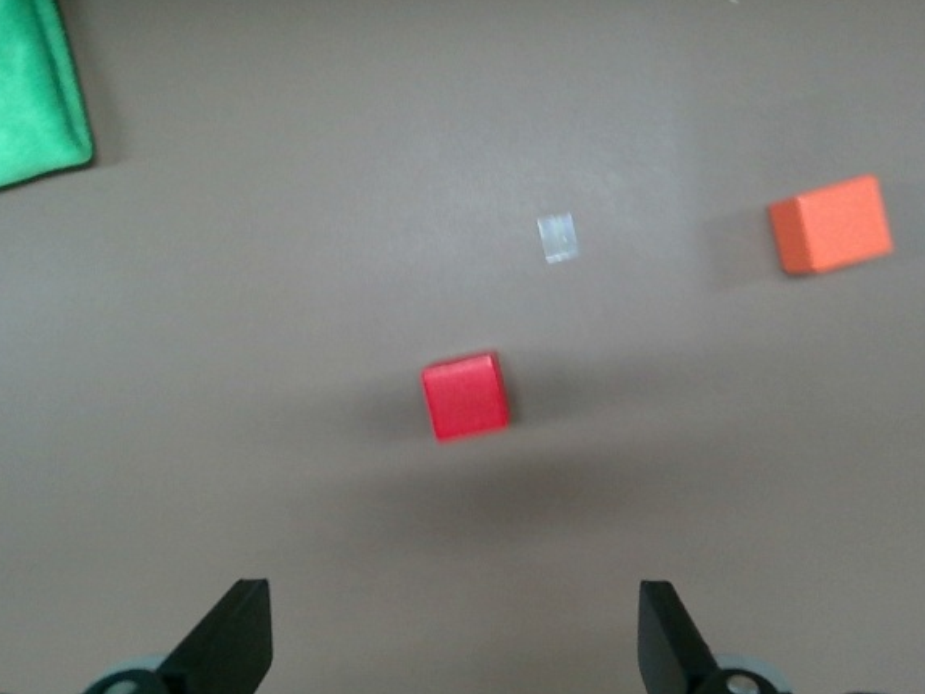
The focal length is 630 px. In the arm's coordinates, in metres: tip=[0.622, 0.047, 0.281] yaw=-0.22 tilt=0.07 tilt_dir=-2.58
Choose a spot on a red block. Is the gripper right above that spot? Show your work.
Red block: at (465, 396)
Where the gripper would land: (498, 401)
Offset right in the picture ≈ -0.021 m
Offset up in the picture ≈ 0.003 m
Picture right, in the arm's axes = (cos(yaw), sin(yaw)) = (cos(-0.22), sin(-0.22)) = (0.976, -0.218)
Picture up, in the arm's axes = (-sin(yaw), cos(yaw)) = (0.218, 0.976)
Move = offset right * picture right + offset up * picture up = -0.021 * (0.976, -0.218) + 0.003 * (0.218, 0.976) = (-0.020, 0.008) m
New position = tip + move = (0.622, 0.047) + (-0.020, 0.008) = (0.602, 0.055) m
Distance to move = sqrt((-0.020)^2 + 0.008^2) = 0.022 m
Lined up (within 0.02 m)? 0.022 >= 0.02, so no
